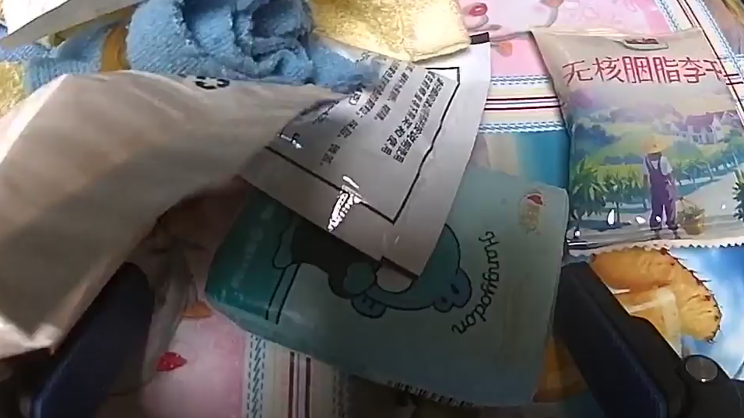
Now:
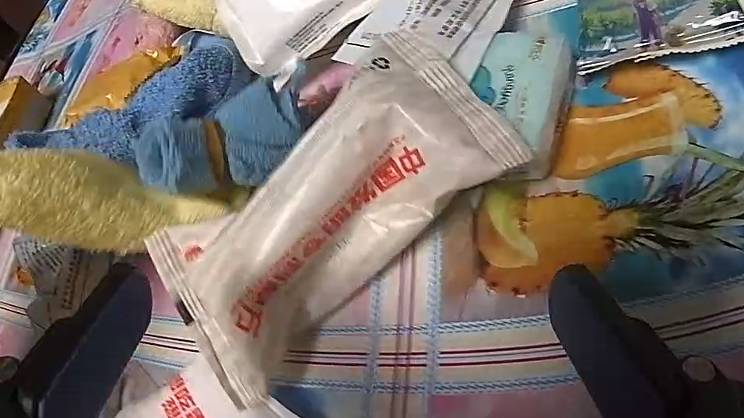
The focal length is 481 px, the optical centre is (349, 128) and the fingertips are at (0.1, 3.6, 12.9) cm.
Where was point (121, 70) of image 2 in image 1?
out of view
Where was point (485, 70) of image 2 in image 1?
[452, 234]
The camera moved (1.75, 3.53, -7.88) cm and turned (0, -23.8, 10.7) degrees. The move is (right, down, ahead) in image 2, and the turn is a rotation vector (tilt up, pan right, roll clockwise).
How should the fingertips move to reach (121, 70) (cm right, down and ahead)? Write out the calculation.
In image 1: out of view, so can't triangulate
Depth ~ 26.7 cm
Right of the camera ~ -13.9 cm
Down from the camera ~ -3.5 cm
Offset = (right, down, depth) - fingertips = (-13.9, -3.5, 26.7) - (0.1, 3.6, 12.9) = (-14.0, -7.1, 13.8) cm
Between the fingers? no
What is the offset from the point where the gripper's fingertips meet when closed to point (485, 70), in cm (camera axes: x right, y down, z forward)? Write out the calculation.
In image 1: (452, 234)
Lens distortion: small
With the camera's turn undone = (452, 234) rotated by (0, 23.8, -10.7) degrees = (720, 210)
Disparity in x = 720 - 485 = 235 px
Pixels from centre = 720 - 349 = 371 px
Depth = (focal length * move right - pixels from centre * move ahead) / disparity = (481 * 1.75 - 371 * (-7.88)) / 235 = (841.75 - (-2923.48)) / 235 = 3765.23 / 235 = 16.0 cm
Right of the camera ~ 4.7 cm
Down from the camera ~ -2.0 cm
Offset = (right, down, depth) - fingertips = (4.7, -2.0, 16.0) - (0.1, 3.6, 12.9) = (4.6, -5.6, 3.1) cm
Between the fingers? no
